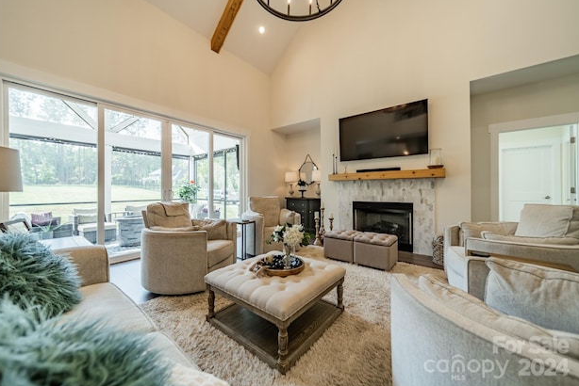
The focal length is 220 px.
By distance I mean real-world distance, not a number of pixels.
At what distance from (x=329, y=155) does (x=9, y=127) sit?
4.46m

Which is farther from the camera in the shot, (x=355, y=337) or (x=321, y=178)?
(x=321, y=178)

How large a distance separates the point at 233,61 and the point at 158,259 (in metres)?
4.15

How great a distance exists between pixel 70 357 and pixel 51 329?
0.11 meters

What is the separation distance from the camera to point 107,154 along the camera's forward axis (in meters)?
3.14

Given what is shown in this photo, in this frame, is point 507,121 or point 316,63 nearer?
point 507,121

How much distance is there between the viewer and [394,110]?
12.3 feet

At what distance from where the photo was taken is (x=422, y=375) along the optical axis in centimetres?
69

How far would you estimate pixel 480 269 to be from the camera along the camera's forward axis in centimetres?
113

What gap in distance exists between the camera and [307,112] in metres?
4.81

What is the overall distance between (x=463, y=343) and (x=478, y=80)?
3986mm

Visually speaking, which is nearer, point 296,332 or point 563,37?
point 296,332

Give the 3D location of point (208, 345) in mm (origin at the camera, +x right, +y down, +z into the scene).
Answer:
(-540, 1022, 1509)

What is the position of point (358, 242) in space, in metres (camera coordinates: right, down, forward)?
(0.93, 0.66, 2.98)

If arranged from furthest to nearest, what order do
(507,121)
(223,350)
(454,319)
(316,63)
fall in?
(316,63), (507,121), (223,350), (454,319)

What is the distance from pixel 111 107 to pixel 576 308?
441 cm

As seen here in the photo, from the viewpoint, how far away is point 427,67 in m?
3.51

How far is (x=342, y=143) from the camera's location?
14.2 ft

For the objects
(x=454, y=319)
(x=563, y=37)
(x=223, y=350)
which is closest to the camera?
(x=454, y=319)

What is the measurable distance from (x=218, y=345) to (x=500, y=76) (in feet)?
15.0

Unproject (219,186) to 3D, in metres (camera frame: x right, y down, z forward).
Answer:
(-1.47, -0.13, 4.69)

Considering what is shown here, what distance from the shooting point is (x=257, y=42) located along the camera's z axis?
4623mm

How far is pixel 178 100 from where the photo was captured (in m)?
3.72
